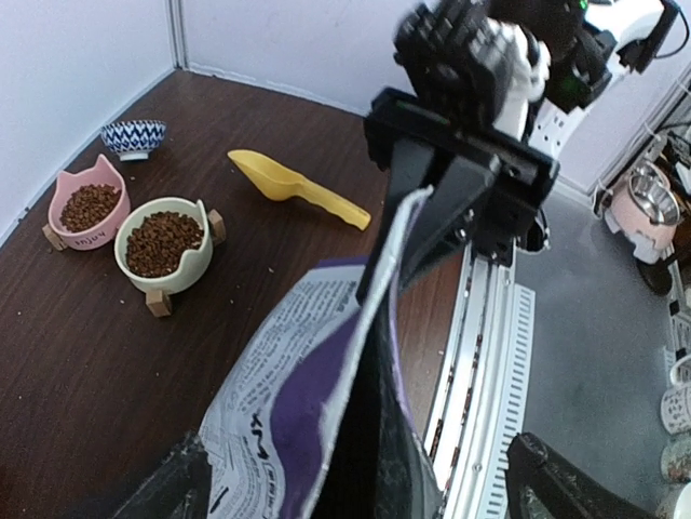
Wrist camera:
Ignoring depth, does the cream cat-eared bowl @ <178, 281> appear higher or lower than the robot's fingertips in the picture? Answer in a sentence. The cream cat-eared bowl @ <178, 281> is higher in the picture.
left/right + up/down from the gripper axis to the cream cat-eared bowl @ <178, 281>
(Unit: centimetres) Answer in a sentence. Move 21.0 centimeters to the left and 8.7 centimeters down.
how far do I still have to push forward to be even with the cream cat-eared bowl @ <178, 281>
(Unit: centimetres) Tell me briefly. About 28.7 centimeters.
